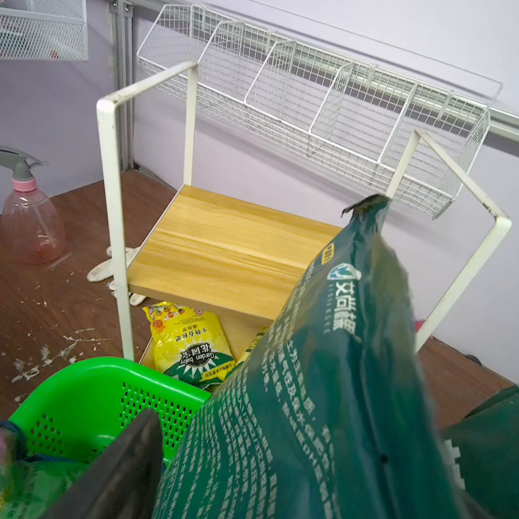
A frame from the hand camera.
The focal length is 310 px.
How far away along the pointing direction is the green basket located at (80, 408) from the gripper fingertips?
[A] 3.9 inches
[B] 6.6 inches
B
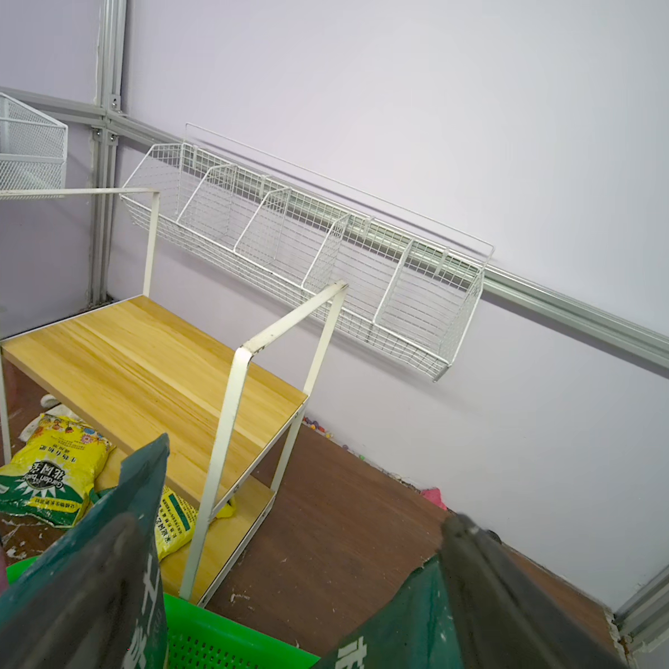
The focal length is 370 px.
How far away along the pointing direction is the green basket located at (209, 639) from the gripper fingertips?
[A] 1.9 inches
[B] 2.9 inches
[C] 1.2 inches
[D] 4.6 inches
D
